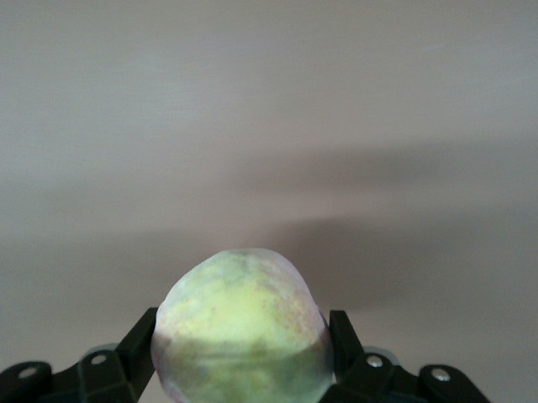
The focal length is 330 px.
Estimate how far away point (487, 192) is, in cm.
24.6
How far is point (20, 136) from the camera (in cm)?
25.5
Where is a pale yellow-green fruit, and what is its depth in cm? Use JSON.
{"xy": [241, 332], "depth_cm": 11.4}
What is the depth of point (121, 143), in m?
0.252
